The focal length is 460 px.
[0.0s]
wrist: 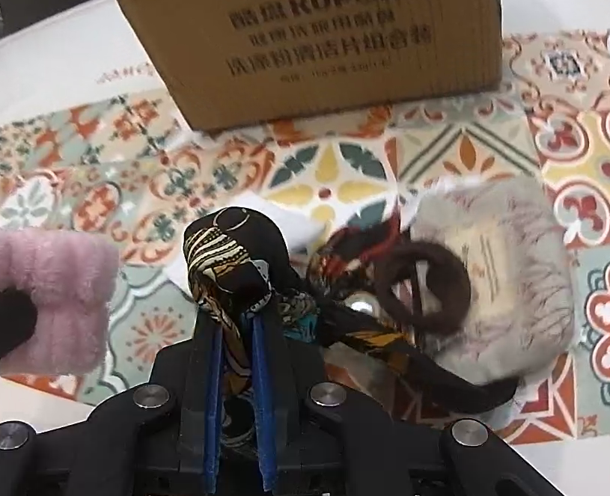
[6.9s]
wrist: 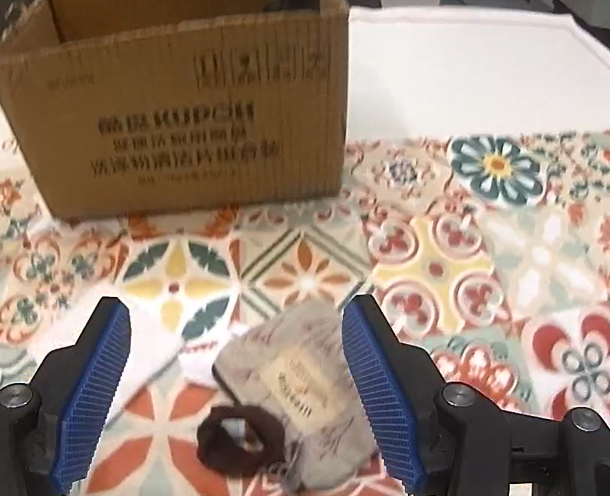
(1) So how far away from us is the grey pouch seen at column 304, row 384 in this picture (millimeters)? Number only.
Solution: 245
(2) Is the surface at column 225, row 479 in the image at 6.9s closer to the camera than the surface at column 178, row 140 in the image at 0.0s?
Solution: Yes.
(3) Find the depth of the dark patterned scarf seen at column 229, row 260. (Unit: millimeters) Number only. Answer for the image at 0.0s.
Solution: 120
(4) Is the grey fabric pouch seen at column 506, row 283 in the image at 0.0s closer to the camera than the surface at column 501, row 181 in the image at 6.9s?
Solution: Yes.
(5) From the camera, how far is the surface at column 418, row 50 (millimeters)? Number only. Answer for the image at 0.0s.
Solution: 260
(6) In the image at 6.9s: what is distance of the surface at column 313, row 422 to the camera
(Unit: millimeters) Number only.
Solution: 234
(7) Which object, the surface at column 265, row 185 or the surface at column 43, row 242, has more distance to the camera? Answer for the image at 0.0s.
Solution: surface at column 265, row 185
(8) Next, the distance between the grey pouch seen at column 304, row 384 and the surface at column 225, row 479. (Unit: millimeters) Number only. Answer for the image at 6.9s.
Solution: 69
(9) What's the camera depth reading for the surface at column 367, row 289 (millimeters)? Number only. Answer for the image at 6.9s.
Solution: 306
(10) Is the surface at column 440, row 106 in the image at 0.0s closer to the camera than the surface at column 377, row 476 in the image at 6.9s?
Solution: No.
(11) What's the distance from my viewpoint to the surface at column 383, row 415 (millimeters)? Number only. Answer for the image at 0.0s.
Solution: 82
